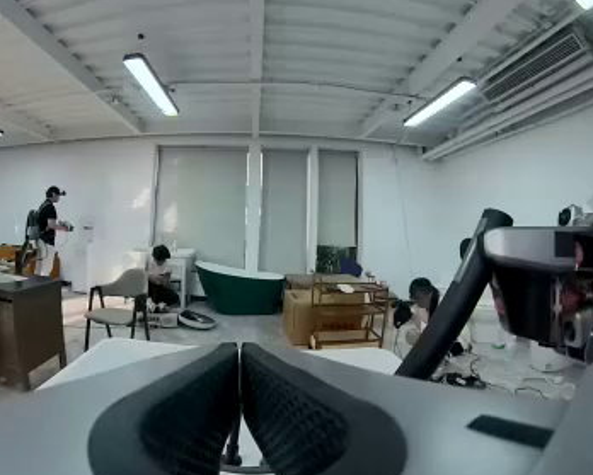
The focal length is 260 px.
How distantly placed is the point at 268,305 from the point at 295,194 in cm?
182.5

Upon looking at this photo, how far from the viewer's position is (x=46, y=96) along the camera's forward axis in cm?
214.3

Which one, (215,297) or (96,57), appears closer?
(96,57)

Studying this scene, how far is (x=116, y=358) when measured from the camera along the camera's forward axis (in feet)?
3.313

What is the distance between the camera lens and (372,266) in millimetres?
4251

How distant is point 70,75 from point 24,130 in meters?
2.310

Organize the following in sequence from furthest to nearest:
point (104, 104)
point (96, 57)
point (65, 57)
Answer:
1. point (104, 104)
2. point (96, 57)
3. point (65, 57)

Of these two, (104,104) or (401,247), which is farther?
(401,247)

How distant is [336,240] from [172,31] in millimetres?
3654

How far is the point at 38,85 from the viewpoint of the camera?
1873 mm

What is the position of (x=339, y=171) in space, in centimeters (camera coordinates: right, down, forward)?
(75.2, -110.7, 432.2)

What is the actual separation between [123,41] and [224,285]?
301.6cm

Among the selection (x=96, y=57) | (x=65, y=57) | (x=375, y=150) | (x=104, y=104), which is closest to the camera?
(x=65, y=57)

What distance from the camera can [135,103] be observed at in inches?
110.71

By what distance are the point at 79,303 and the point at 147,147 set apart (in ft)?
8.982

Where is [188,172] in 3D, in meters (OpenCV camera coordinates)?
(-1.761, -1.070, 3.894)

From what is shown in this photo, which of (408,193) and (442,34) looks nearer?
(442,34)

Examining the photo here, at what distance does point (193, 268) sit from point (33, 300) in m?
2.708

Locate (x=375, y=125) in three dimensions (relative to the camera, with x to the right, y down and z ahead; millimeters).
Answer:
(1170, -1564, 3501)

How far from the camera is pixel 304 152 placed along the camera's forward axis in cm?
424.9

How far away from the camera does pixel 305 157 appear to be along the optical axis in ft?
13.953

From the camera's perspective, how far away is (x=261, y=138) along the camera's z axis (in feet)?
13.123

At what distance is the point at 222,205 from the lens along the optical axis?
3.994 metres
